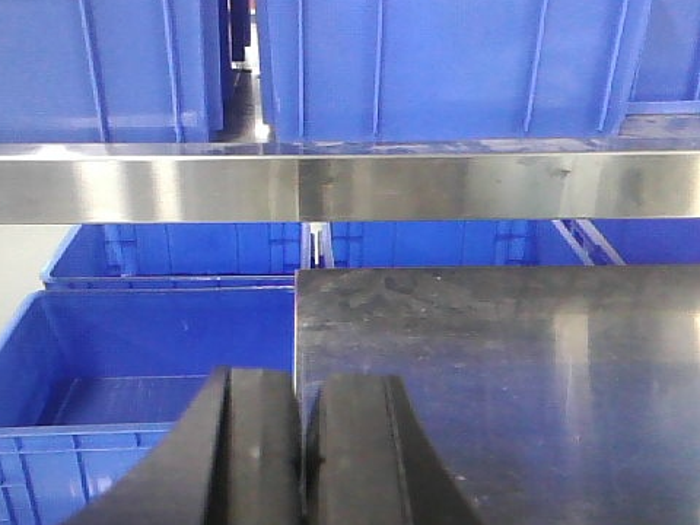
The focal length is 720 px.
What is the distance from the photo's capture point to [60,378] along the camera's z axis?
1.12 m

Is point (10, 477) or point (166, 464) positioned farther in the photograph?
point (10, 477)

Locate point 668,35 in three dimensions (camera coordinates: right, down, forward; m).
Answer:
(0.301, -0.216, 0.718)

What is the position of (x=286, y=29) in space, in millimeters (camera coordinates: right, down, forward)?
(-53, -193, 593)

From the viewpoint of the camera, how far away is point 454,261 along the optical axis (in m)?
1.36

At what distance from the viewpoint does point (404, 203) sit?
60.5cm

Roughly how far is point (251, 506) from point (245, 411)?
2.0 centimetres

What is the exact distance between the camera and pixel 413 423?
10.0cm

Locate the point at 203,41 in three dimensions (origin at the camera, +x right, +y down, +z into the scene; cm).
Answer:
(-12.1, -18.3, 58.7)

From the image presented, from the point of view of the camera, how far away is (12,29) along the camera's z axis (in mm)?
558

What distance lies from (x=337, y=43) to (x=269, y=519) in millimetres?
560

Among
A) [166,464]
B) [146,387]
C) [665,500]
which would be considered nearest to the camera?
[166,464]

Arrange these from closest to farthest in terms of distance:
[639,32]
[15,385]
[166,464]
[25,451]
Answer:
1. [166,464]
2. [639,32]
3. [25,451]
4. [15,385]

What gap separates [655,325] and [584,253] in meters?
0.51

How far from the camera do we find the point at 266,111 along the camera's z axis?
0.64 m

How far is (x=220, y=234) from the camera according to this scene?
1.40m

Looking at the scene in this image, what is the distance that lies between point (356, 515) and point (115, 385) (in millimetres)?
1141

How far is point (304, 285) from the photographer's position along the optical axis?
1.967 ft

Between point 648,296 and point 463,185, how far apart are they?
0.17 meters

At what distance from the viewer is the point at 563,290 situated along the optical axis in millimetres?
602

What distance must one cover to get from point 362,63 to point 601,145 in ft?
0.69

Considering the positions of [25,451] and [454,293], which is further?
[25,451]

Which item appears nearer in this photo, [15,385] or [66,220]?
[66,220]
